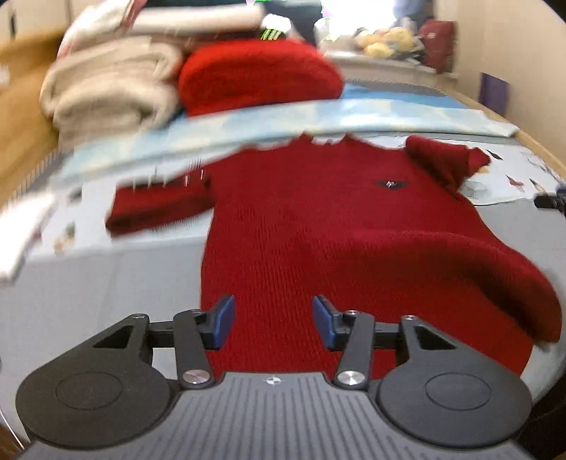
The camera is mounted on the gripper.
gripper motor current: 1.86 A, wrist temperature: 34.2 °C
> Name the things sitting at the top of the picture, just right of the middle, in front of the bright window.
What look like soft toys
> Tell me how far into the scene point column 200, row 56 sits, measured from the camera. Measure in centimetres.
~70.6 centimeters.
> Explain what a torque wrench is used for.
It tightens a nut or bolt to a chosen torque so that it is neither too loose nor too tight.
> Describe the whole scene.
A dark red long-sleeved top is laid out on a bed with a grey and white patterned cover. Behind it are a red cushion, folded cream bedding and some soft items near a bright window. The two black fingers of a gripper reach in from the bottom edge.
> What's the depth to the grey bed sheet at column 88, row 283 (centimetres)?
~32.7 centimeters.
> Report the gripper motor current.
1.86 A
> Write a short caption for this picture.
A long-sleeved garment lies spread out on a bed in front of a black two-fingered gripper.
